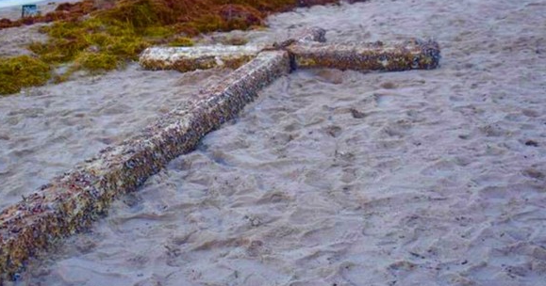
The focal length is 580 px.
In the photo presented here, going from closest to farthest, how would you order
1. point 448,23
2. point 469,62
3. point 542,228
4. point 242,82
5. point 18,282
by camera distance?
point 18,282 < point 542,228 < point 242,82 < point 469,62 < point 448,23

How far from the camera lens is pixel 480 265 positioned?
3.10 meters

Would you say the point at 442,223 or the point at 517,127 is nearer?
the point at 442,223

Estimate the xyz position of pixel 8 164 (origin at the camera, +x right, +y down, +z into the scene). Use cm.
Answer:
(-202, 16, 430)

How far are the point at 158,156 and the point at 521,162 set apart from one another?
8.15 feet

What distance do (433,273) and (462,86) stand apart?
311 centimetres

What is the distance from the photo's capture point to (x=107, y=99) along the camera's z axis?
5681 mm

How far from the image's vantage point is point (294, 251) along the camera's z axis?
10.6 feet

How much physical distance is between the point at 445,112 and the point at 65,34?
542cm

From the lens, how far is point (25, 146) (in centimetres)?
462

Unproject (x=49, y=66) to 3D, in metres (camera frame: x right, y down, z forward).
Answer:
(-2.66, -0.91, 6.72)

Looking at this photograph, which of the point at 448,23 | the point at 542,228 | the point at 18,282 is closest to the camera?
the point at 18,282

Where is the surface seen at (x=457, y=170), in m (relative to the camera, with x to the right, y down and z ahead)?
(1.23, 0.18, 4.07)

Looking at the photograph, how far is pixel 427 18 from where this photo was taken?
346 inches

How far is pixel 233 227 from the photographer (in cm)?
345

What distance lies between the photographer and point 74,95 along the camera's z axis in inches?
229

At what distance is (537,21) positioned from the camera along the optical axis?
26.5ft

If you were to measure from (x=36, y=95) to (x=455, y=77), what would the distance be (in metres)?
4.26

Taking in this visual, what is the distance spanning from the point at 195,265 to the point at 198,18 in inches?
248

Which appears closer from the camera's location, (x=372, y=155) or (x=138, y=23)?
(x=372, y=155)

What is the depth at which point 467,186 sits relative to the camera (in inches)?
152

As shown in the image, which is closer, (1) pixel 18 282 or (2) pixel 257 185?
(1) pixel 18 282

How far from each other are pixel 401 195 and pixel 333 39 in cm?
434
